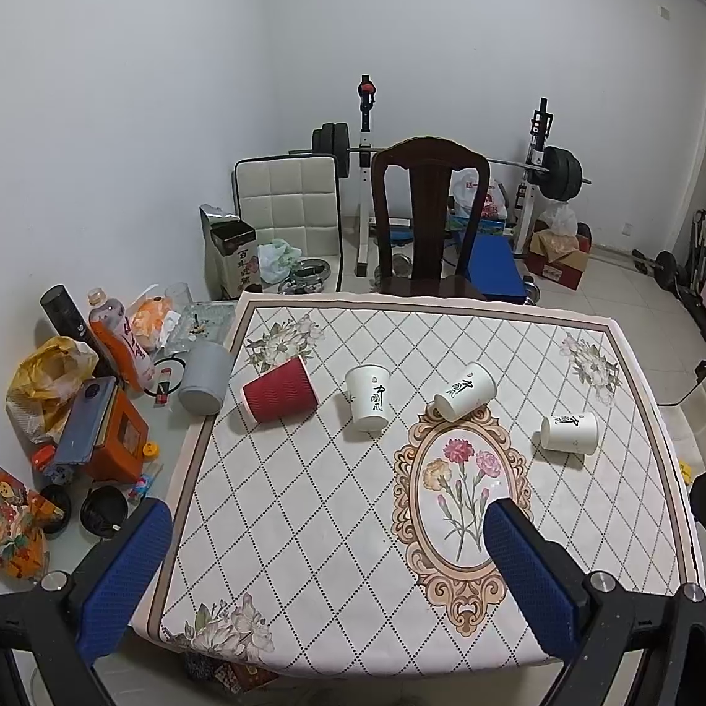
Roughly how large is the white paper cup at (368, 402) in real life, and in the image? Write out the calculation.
True size ~ 10.6 cm
Opposite edges: (367, 364), (370, 432)
Size in pixels = sqrt((370 - 367)**2 + (432 - 364)**2) = 68 px
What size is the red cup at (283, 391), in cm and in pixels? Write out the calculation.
True size ~ 11.1 cm
Opposite edges: (244, 406), (310, 381)
Size in pixels = sqrt((310 - 244)**2 + (406 - 381)**2) = 71 px
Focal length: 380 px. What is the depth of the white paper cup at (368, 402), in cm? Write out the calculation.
Depth = focal length * true size / size in pixels = 380 * 10.6 / 68 = 59.2 cm
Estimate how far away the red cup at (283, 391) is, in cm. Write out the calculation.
Depth = focal length * true size / size in pixels = 380 * 11.1 / 71 = 59.4 cm
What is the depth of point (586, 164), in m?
1.77
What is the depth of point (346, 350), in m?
0.72
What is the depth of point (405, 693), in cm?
84.8
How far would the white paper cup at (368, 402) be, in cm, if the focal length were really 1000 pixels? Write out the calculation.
Depth = focal length * true size / size in pixels = 1000 * 10.6 / 68 = 155.9 cm
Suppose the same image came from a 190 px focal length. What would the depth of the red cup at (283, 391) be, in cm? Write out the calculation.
Depth = focal length * true size / size in pixels = 190 * 11.1 / 71 = 29.7 cm
